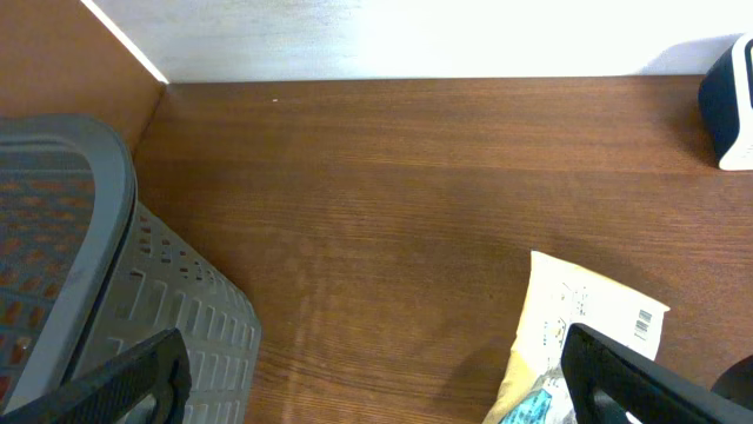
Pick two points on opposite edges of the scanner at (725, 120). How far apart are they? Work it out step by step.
Physical size ≈ 13.2 cm
Edge pixels: (725, 52), (725, 169)
Size in pixels = 169 - 52 = 117 px
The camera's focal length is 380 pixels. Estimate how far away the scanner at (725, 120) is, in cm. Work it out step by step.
Distance = focal length * physical size / size in pixels = 380 * 13.2 / 117 = 42.9 cm
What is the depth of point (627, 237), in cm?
41.3
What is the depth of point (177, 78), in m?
0.657
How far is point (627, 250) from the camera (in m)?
0.407
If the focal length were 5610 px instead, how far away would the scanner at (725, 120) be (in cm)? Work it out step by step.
Distance = focal length * physical size / size in pixels = 5610 * 13.2 / 117 = 632.9 cm
